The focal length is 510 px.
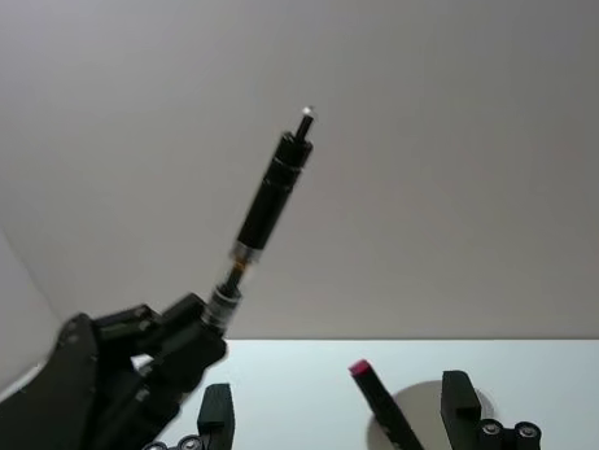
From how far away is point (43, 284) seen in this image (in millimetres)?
942

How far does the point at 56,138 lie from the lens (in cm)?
72.2

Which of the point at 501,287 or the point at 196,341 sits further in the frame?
the point at 501,287

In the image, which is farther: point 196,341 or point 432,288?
point 432,288

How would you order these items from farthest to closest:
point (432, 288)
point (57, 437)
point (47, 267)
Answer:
1. point (47, 267)
2. point (432, 288)
3. point (57, 437)

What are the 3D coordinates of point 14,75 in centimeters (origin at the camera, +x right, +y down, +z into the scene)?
(-37.5, -19.7, 69.7)

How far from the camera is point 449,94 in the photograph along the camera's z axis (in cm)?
44.7

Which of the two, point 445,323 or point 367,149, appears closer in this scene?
point 367,149

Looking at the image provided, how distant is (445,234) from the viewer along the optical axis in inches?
20.28

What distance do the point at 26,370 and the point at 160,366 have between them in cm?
81.5

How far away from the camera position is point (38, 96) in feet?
2.28

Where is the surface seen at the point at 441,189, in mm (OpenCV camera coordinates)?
(139, -34, 494)

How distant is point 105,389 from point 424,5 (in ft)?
1.22

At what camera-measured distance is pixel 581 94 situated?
0.40 metres

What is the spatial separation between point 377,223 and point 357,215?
0.079ft

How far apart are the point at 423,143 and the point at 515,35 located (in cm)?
12.1

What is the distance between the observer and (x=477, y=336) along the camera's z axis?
55.7 cm

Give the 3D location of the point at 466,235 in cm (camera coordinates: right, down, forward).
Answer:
(16.8, 1.0, 50.5)

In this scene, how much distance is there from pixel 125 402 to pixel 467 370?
40.0 centimetres

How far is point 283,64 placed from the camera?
50.7cm

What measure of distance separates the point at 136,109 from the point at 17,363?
20.86 inches

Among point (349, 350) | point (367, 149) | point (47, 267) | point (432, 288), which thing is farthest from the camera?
point (47, 267)

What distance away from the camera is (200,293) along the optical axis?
2.443 ft
